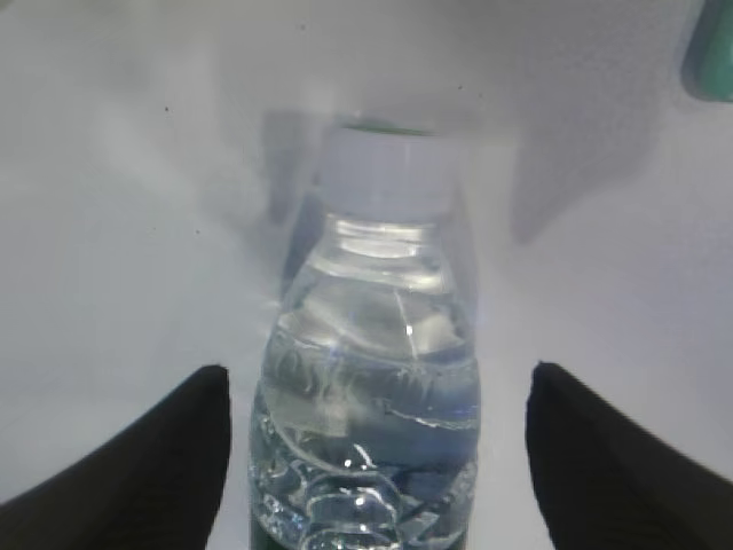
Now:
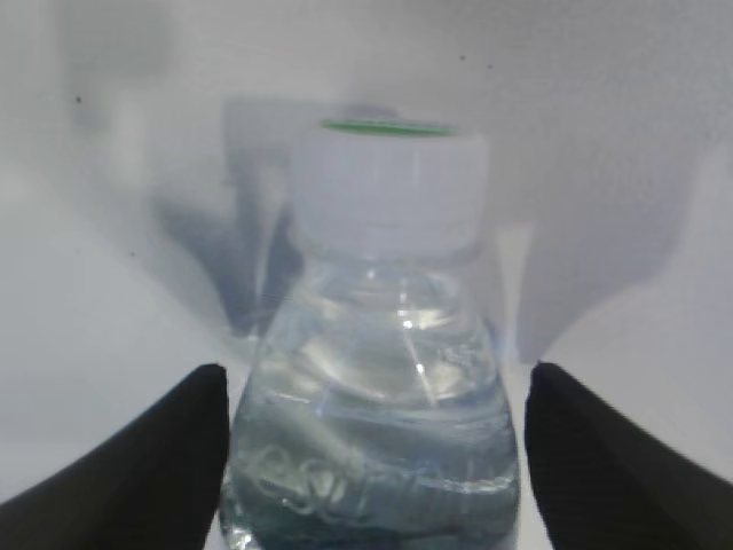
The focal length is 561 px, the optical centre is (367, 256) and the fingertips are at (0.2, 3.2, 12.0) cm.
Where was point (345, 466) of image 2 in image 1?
[348, 410]
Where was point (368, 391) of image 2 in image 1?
[367, 342]
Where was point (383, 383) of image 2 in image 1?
[379, 335]
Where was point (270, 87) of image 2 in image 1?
[302, 103]
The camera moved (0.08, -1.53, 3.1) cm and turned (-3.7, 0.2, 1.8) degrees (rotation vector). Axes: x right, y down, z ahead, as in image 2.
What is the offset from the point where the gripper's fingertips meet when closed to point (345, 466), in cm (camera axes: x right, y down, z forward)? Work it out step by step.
Same point in image 1: (348, 410)
Lens distortion: small
Corrected for the turn = (348, 410) rotated by (3.7, -0.2, -1.8) degrees = (351, 372)
Parallax in y = 372 - 466 = -94 px
Pixels from centre = 372 - 256 = 116 px
Depth = (focal length * move down - pixels from centre * move ahead) / parallax = (561 * (-1.53) - 116 * 3.1) / (-94) = (-858.33 - 359.6) / (-94) = -1217.93 / (-94) = 13.0 cm
Right of the camera = (x - centre x) * depth / focal length = (345 - 367) * 13.0 / 561 = -0.5 cm
Down from the camera = (y - centre y) * depth / focal length = (466 - 256) * 13.0 / 561 = 4.9 cm
From the fingertips = (right, down, depth) - fingertips = (-0.5, 4.9, 13.0) - (0.2, 3.2, 12.0) = (-0.7, 1.7, 1.0) cm
Between the fingers? no
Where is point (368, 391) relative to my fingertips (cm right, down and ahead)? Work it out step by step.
Same point in image 1: (367, 342)
Lens distortion: small
Corrected for the turn = (367, 342) rotated by (3.7, -0.2, -1.8) degrees = (367, 305)
Parallax in y = 305 - 391 = -86 px
Pixels from centre = 305 - 256 = 49 px
Depth = (focal length * move down - pixels from centre * move ahead) / parallax = (561 * (-1.53) - 49 * 3.1) / (-86) = (-858.33 - 151.9) / (-86) = -1010.23 / (-86) = 11.7 cm
Right of the camera = (x - centre x) * depth / focal length = (368 - 367) * 11.7 / 561 = 0.0 cm
Down from the camera = (y - centre y) * depth / focal length = (391 - 256) * 11.7 / 561 = 2.8 cm
From the fingertips = (right, down, depth) - fingertips = (0.0, 2.8, 11.7) - (0.2, 3.2, 12.0) = (-0.2, -0.4, -0.3) cm
Between the fingers? yes
